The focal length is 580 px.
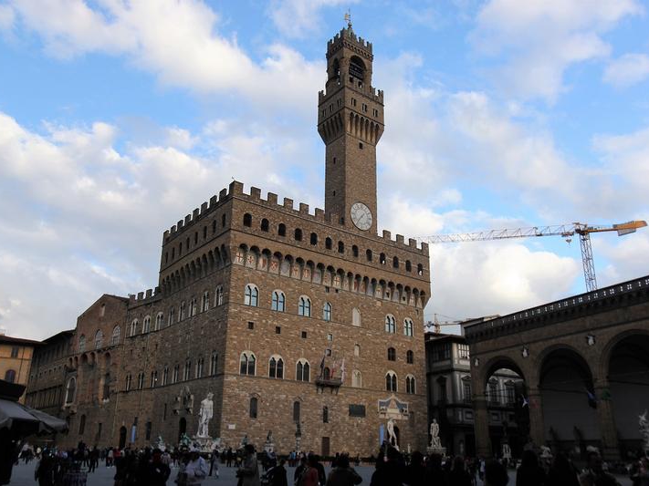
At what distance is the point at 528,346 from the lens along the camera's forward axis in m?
36.1

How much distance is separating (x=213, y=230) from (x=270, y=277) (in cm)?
523

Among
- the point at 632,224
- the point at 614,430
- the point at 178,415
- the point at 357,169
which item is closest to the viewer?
the point at 614,430

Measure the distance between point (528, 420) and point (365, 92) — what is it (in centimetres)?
2964

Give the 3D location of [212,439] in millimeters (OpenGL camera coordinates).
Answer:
(-6363, -11168, -32447)

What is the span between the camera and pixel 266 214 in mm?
38385

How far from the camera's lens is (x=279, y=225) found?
38.9 meters

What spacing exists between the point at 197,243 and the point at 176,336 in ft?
22.4

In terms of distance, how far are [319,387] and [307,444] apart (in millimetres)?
3617

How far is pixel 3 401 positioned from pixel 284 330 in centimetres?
2704

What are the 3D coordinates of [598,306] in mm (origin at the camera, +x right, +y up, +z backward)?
(15035, -3509, -31991)

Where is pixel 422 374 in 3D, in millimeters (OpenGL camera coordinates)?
(7434, -10015, -44041)

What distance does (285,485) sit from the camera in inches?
429

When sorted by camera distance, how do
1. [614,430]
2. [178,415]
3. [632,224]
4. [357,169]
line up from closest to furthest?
[614,430]
[178,415]
[357,169]
[632,224]

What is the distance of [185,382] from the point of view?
3769cm

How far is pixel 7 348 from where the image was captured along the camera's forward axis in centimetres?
5492

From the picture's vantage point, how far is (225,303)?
3558 centimetres

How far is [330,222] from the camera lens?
136ft

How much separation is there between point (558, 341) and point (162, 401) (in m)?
26.2

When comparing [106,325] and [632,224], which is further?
[632,224]

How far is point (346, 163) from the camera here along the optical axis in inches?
1739

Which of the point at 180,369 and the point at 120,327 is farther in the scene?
the point at 120,327

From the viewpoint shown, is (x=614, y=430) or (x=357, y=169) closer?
(x=614, y=430)
